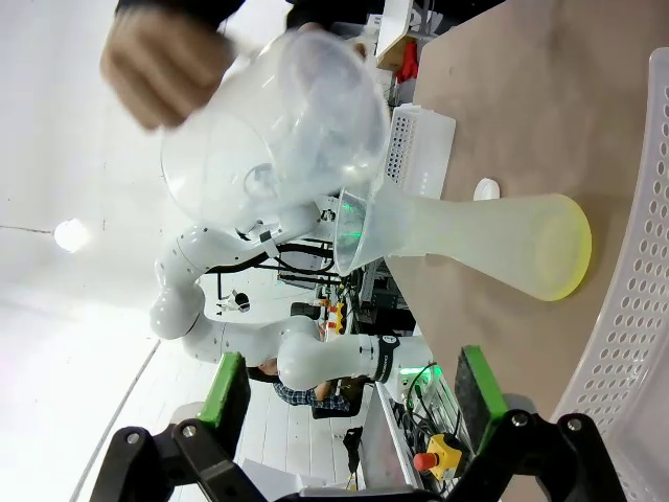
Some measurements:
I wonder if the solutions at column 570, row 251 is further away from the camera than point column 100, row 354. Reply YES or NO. NO
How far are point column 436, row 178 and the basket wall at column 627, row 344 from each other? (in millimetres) Estimated: 522 mm.
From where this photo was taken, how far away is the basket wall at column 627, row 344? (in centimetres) 18.9 cm, roughly.
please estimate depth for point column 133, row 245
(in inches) I'd estimate 176.0 in.
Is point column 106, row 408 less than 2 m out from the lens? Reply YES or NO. NO
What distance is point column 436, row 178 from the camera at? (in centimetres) Roughly 67.0 cm.
